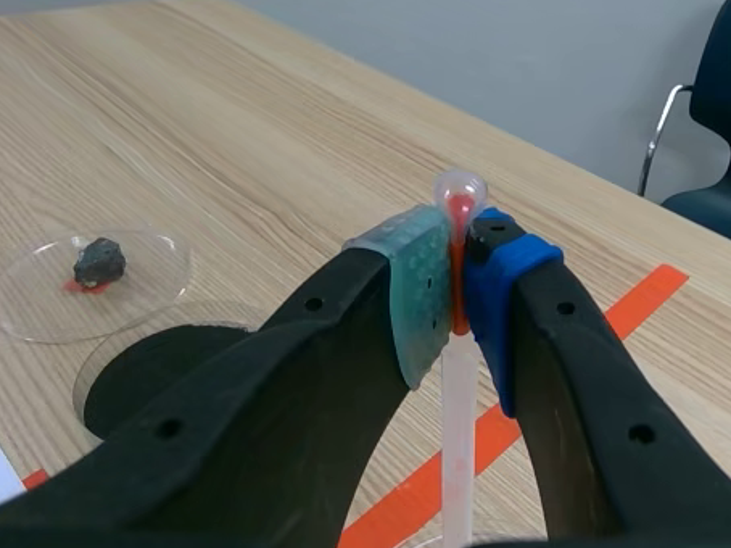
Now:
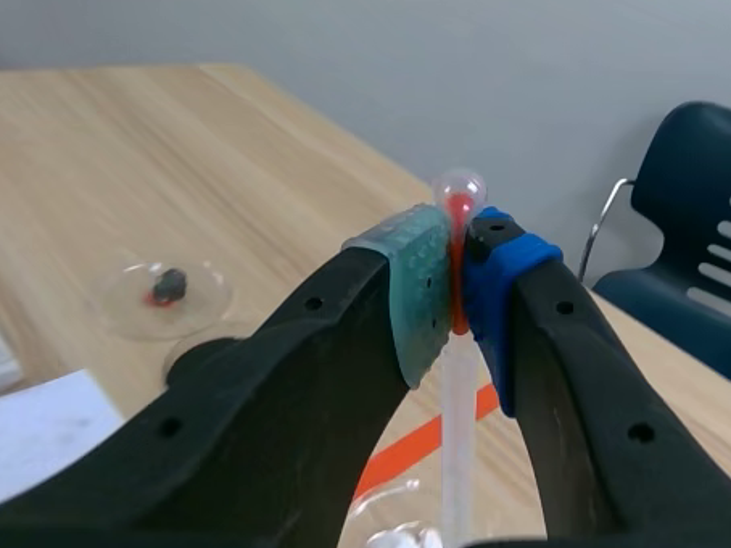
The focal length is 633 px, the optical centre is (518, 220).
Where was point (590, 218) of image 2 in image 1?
[643, 136]
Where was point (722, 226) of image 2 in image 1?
out of view
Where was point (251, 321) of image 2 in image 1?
[219, 300]
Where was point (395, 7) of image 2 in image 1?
out of view
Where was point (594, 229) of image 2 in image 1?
[651, 148]
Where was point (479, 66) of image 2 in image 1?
out of view
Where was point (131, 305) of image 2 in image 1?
[45, 295]
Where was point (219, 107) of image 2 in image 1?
[186, 41]
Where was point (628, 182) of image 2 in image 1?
[685, 89]
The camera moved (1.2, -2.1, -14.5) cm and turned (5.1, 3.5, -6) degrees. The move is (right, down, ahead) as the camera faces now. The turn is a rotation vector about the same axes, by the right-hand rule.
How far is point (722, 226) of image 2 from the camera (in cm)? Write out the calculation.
Same point in image 1: out of view, so can't triangulate
Depth ≈ 111.3 cm
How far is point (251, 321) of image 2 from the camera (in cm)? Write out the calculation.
Same point in image 1: (219, 300)
Lens distortion: small
Corrected for the turn = (219, 300) rotated by (-5.1, -3.5, 6) degrees = (156, 326)
Shift in x = 156 − 251 = -95 px
Pixels from centre = 156 − 518 = -362 px
Depth = (focal length × move right − pixels from centre × move ahead) ÷ shift = (633 × 1.2 − (-362) × (-14.5)) ÷ (-95) = (759.6 − 5249) ÷ (-95) = -4489.4 ÷ (-95) = 47.3 cm
